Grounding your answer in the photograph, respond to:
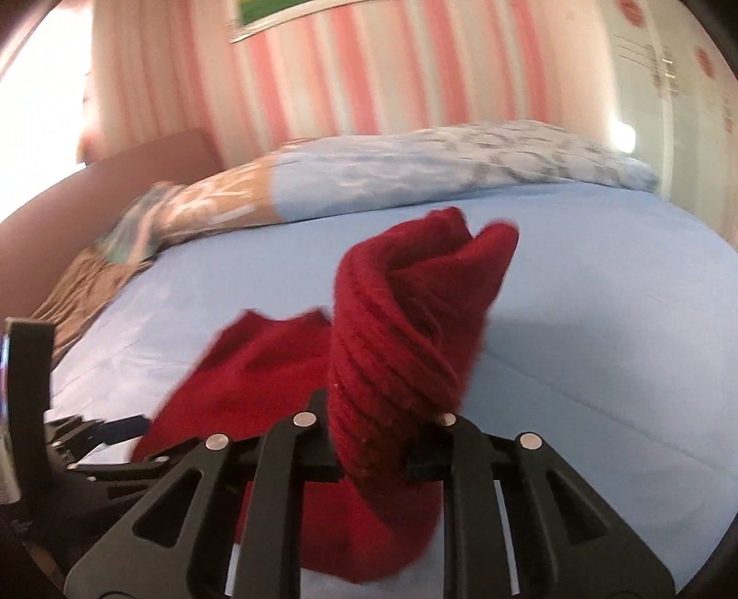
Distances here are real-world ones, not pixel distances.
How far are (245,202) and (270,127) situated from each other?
1047 millimetres

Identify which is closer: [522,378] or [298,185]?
[522,378]

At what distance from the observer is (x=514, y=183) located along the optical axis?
610 mm

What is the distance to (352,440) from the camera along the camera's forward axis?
6.6cm

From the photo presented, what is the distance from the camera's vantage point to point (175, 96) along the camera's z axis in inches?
46.73

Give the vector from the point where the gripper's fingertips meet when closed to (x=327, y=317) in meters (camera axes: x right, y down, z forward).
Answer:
(-0.054, -0.008, 0.224)

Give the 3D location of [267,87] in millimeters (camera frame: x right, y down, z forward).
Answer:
(-604, -1231, 1280)

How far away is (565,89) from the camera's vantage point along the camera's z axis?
95.2cm

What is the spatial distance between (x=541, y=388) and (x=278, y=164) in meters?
0.842

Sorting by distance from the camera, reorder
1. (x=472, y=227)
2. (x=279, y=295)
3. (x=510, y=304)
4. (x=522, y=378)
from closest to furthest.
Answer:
(x=522, y=378) < (x=510, y=304) < (x=279, y=295) < (x=472, y=227)

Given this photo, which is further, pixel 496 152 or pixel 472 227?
pixel 496 152

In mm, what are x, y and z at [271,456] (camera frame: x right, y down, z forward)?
(-24, 40, 59)

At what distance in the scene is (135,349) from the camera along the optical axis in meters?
0.393

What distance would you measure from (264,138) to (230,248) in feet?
3.872

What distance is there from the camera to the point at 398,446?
0.224 ft

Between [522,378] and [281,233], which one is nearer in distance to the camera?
[522,378]

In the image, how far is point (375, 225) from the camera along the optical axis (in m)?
0.617

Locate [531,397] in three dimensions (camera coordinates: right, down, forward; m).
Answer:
(0.150, 0.096, 0.222)

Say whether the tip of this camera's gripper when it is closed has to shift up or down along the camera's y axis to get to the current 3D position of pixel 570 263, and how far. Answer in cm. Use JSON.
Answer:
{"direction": "up", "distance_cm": 8.6}

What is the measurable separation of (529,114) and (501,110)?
0.579 ft

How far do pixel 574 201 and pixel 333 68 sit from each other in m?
1.402

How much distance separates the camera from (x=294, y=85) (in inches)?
50.05

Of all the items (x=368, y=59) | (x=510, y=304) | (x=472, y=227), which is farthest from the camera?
(x=368, y=59)

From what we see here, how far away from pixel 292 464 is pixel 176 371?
0.382 m

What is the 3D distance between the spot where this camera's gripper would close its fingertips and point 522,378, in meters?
0.191

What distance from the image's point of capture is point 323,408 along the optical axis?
0.279ft

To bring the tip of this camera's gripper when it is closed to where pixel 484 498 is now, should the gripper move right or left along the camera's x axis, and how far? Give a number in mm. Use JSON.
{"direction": "right", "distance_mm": 23}
